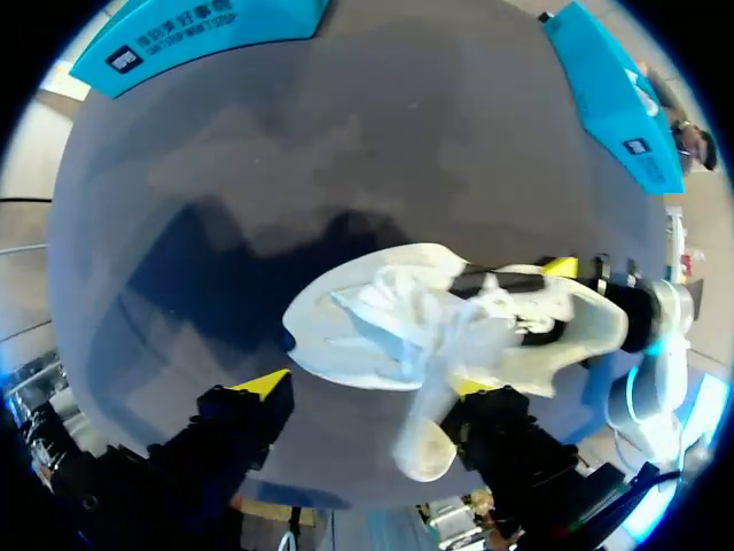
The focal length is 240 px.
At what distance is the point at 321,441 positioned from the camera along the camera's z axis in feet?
0.76

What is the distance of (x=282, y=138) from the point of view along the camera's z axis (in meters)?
0.18

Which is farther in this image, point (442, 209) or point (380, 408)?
point (380, 408)

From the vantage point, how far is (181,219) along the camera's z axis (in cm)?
18.3

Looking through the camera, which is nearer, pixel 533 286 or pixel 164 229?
pixel 533 286

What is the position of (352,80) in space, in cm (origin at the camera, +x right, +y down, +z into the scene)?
(-1.2, -19.5, 17.7)

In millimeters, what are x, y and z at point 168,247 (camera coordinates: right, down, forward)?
(-200, -34, 185)

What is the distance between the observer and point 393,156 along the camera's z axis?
0.636 ft

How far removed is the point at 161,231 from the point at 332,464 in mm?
332

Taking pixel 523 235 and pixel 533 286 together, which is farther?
pixel 523 235

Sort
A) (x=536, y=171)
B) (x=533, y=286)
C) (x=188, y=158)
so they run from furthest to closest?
(x=536, y=171) > (x=188, y=158) > (x=533, y=286)

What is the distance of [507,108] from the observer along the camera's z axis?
19.2cm

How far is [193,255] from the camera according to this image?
0.622 ft

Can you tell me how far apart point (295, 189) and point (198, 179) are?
104 mm

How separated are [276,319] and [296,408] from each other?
99 millimetres

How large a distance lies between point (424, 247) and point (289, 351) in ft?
0.45

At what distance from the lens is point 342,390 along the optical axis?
0.22m

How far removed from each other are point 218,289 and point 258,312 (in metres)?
0.05

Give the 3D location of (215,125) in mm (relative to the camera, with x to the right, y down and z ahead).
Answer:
(-151, -156, 172)

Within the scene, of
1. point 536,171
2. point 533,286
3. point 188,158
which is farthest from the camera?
point 536,171

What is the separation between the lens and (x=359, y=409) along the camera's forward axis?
22.7 centimetres

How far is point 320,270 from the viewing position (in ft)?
0.67

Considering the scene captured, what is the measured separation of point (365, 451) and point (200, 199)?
327 mm
